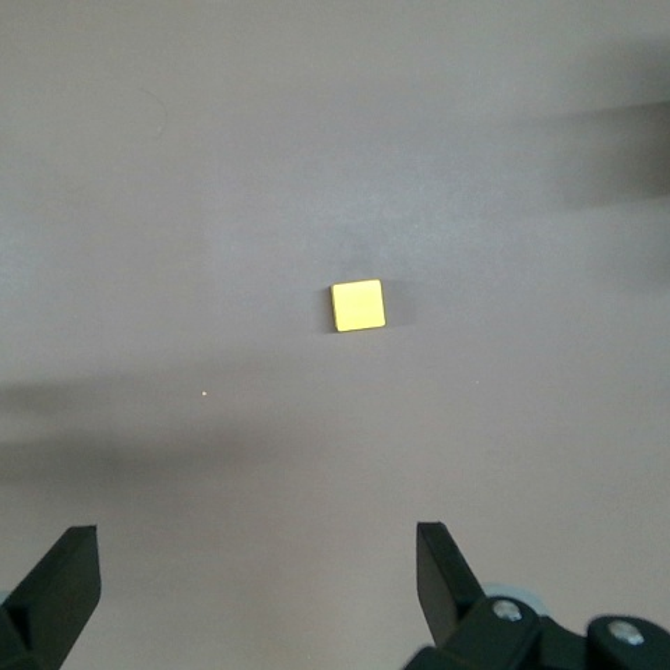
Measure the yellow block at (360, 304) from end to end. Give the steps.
Physical size ~ 5.3 cm
Endpoints: (333, 308), (383, 302)
Apparent size = sqrt((383 - 333)**2 + (308 - 302)**2) = 50 px
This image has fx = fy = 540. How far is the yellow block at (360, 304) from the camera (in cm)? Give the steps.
Depth = focal length * physical size / apparent size = 540 * 5.3 / 50 = 57.2 cm
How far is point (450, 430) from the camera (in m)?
0.619
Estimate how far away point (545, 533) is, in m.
0.627
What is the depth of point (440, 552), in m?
0.130
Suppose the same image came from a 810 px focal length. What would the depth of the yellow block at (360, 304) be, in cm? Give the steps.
Depth = focal length * physical size / apparent size = 810 * 5.3 / 50 = 85.9 cm
